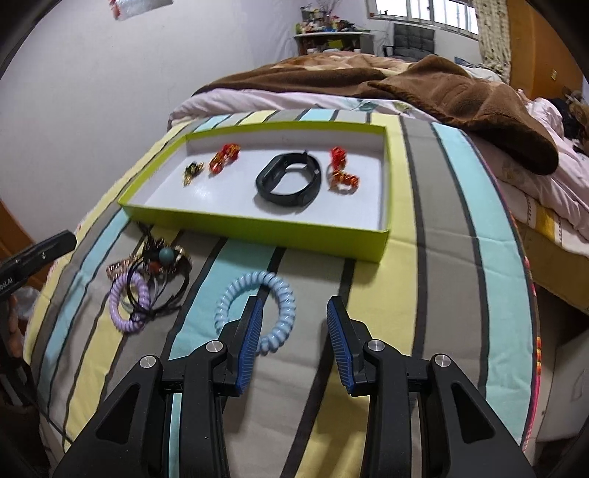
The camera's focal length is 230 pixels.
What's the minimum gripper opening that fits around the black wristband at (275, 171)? around 5.7 centimeters
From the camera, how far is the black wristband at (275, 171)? around 20.2 centimeters
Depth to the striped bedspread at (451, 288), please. around 12.4 centimeters
